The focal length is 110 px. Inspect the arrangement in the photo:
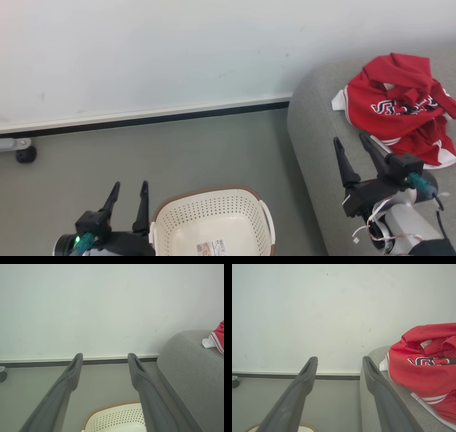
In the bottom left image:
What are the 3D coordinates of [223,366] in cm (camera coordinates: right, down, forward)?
(38.3, 6.2, 38.2)

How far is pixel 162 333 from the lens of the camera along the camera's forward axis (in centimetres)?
70.7

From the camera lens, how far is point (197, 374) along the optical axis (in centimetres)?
43.5

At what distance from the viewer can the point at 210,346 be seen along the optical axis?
441 millimetres

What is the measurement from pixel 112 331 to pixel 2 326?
20.79 inches

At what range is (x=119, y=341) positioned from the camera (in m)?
0.668

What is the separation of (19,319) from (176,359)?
74.1 cm

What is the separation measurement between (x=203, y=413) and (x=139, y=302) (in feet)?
1.747

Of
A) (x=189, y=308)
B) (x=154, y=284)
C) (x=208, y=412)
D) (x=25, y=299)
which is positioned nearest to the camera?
(x=208, y=412)

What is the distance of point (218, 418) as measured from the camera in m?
0.352

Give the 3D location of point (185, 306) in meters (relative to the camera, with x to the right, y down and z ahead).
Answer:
(0.407, -0.230, 0.634)

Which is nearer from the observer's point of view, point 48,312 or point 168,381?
point 48,312

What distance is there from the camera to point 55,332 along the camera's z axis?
55.0 cm

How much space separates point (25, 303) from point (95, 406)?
558mm

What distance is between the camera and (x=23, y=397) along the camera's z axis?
0.484 meters

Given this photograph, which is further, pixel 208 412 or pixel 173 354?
pixel 173 354

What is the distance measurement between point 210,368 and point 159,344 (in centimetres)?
36.6

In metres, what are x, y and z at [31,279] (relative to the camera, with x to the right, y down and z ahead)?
(-0.311, -0.265, 0.409)

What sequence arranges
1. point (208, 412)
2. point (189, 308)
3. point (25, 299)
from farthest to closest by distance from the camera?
point (189, 308) → point (25, 299) → point (208, 412)

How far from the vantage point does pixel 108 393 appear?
1.932ft

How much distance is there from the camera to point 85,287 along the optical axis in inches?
18.58

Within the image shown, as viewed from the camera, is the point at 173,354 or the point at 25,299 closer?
the point at 25,299

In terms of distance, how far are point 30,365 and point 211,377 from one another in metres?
0.854
